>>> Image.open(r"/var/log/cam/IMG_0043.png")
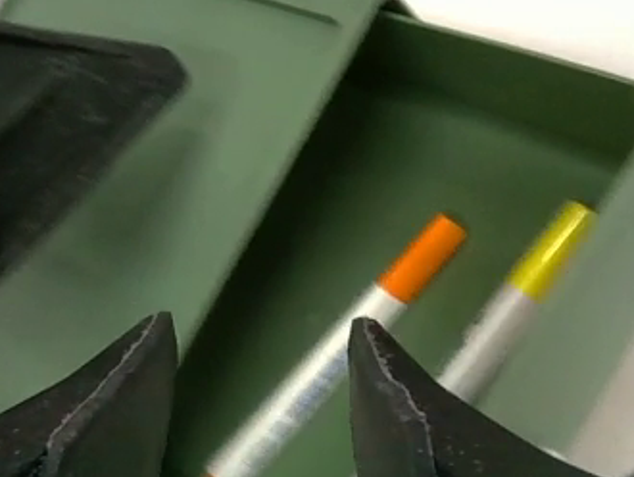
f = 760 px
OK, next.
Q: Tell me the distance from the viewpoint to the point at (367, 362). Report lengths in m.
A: Approximately 0.121 metres.
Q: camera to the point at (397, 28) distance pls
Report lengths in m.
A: Approximately 0.212 metres.
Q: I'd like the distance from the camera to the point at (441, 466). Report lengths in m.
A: Approximately 0.078 metres.
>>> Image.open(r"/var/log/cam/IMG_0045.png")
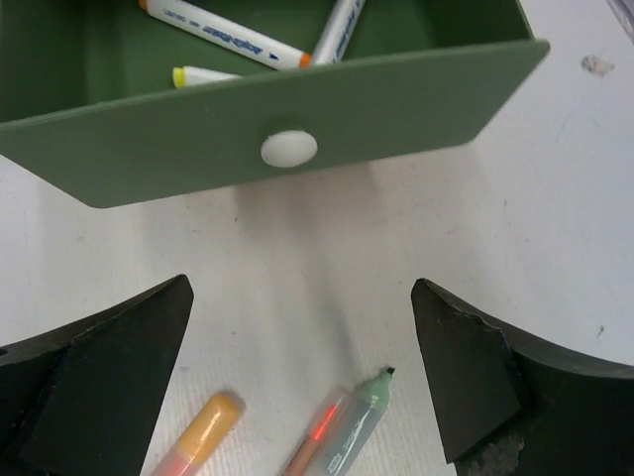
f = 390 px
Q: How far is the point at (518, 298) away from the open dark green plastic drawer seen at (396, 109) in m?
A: Approximately 0.234 metres.
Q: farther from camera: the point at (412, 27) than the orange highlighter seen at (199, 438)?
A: Nope.
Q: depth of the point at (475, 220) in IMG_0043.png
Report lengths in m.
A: Approximately 0.236 metres.
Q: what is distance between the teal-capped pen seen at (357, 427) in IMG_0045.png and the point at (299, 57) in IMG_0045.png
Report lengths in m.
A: Approximately 0.246 metres.
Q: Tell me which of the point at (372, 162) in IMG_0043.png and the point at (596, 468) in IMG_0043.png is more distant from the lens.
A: The point at (596, 468) in IMG_0043.png.
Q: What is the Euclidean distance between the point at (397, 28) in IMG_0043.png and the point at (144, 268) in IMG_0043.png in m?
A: Approximately 0.100 metres.
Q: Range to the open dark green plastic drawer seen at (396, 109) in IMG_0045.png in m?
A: Approximately 0.146 metres.
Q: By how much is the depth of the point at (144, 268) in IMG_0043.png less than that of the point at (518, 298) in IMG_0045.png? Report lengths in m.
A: 0.091 metres.
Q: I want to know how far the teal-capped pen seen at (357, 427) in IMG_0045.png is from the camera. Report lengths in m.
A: Approximately 0.282 metres.
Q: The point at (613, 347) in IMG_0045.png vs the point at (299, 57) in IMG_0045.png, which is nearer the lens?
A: The point at (299, 57) in IMG_0045.png.
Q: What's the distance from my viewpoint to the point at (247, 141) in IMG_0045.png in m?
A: Approximately 0.148 metres.
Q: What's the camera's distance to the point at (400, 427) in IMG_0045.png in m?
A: Approximately 0.284 metres.
